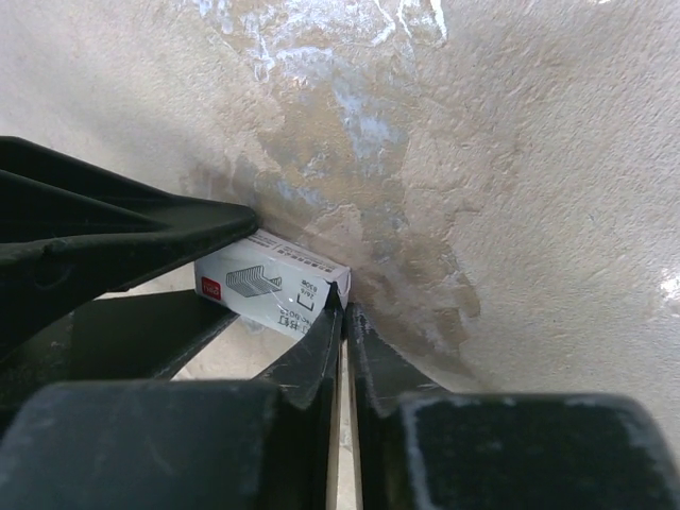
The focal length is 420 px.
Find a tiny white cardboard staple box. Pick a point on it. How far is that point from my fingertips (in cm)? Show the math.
Where the fingertips would meet: at (344, 311), depth: about 14.9 cm
Tiny white cardboard staple box: at (262, 276), depth: about 14.5 cm
Ahead = object depth - fingertip depth = 14.5 - 14.9 = -0.4 cm
Right of the fingertips: about -2.8 cm
Down from the fingertips: about -1.3 cm
Distance = sqrt(ahead^2 + right^2 + down^2) = sqrt((-0.4)^2 + (-2.8)^2 + (-1.3)^2) = 3.1 cm
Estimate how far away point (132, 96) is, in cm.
16.6
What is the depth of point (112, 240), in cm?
9.9
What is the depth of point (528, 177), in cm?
10.9
